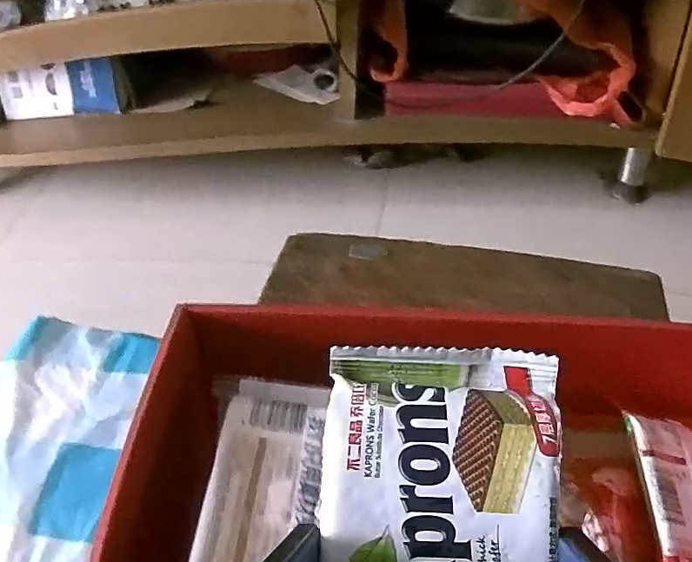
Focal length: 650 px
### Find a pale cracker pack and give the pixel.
x=256, y=474

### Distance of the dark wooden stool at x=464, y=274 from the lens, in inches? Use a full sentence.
Seen from the camera, the dark wooden stool at x=464, y=274 lies at a depth of 17.4 inches.

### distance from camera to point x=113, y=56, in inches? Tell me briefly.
Point x=113, y=56 sits 34.3 inches from the camera.

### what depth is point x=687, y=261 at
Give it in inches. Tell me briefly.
Looking through the camera, point x=687, y=261 is about 32.1 inches away.

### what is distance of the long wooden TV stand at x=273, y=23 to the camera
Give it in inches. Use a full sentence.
Looking through the camera, the long wooden TV stand at x=273, y=23 is about 28.3 inches away.

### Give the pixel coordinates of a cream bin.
I can't answer that: there isn't a cream bin in the photo.

